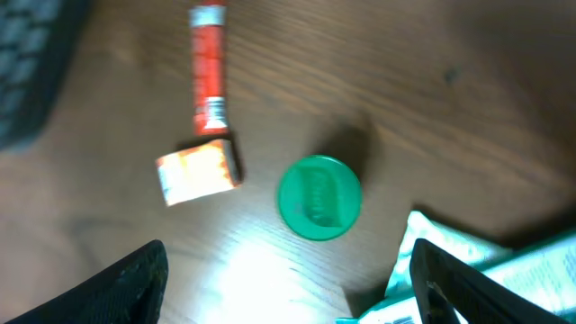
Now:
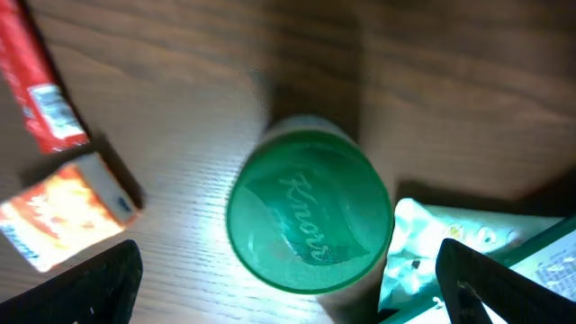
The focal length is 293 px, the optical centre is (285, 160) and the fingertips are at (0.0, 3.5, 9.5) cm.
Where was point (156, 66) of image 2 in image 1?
[279, 101]
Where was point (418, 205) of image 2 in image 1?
[424, 217]
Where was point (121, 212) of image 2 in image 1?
[233, 177]
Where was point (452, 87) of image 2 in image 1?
[456, 148]
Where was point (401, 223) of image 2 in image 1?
[411, 229]
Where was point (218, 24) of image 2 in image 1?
[322, 86]
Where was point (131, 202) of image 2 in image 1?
[238, 176]
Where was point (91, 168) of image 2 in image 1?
[226, 147]
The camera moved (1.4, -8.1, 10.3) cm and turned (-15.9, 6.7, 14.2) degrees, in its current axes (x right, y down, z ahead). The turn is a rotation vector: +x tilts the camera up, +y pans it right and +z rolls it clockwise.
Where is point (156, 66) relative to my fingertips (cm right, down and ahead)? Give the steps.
Match in image 1: (279, 101)
Lens distortion: small
Corrected for the turn = (279, 101) rotated by (15.9, -6.7, -14.2) degrees = (215, 17)
Disparity in x = 215 − 156 = 59 px
Pixels from centre = 215 − 285 = -70 px
Depth = (focal length × move right − pixels from centre × move ahead) / disparity = (293 × 1.4 − (-70) × 10.3) / 59 = (410.2 − (-721)) / 59 = 1131.2 / 59 = 19.2 cm
Right of the camera = (x − centre x) × depth / focal length = (156 − 285) × 19.2 / 293 = -8.5 cm
Down from the camera = (y − centre y) × depth / focal length = (66 − 160) × 19.2 / 293 = -6.2 cm
Offset = (right, down, depth) − fingertips = (-8.5, -6.2, 19.2) − (0.0, 3.5, 9.5) = (-8.5, -9.7, 9.7) cm
Is that point where the fingertips would close? no
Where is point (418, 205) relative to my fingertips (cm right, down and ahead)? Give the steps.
Match in image 1: (424, 217)
Lens distortion: small
Corrected for the turn = (424, 217) rotated by (15.9, -6.7, -14.2) degrees = (384, 105)
Disparity in y = 105 − 205 = -100 px
Pixels from centre = 105 − 160 = -55 px
Depth = (focal length × move down − pixels from centre × move ahead) / disparity = (293 × (-8.1) − (-55) × 10.3) / (-100) = (-2373.3 − (-566.5)) / (-100) = -1806.8 / (-100) = 18.1 cm
Right of the camera = (x − centre x) × depth / focal length = (418 − 285) × 18.1 / 293 = 8.2 cm
Down from the camera = (y − centre y) × depth / focal length = (205 − 160) × 18.1 / 293 = 2.8 cm
Offset = (right, down, depth) − fingertips = (8.2, 2.8, 18.1) − (0.0, 3.5, 9.5) = (8.2, -0.7, 8.6) cm
Is that point where the fingertips would close? no
